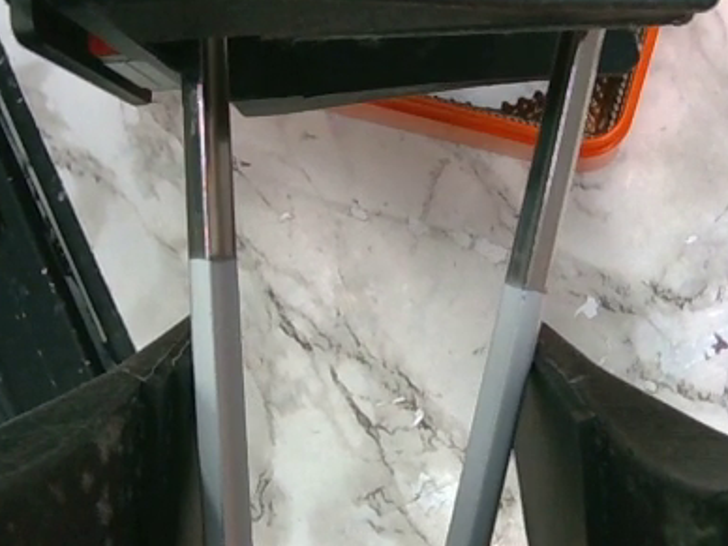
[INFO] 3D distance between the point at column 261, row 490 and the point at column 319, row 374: 2.1 inches
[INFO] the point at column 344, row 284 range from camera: 11.6 inches
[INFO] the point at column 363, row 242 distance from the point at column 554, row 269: 2.9 inches
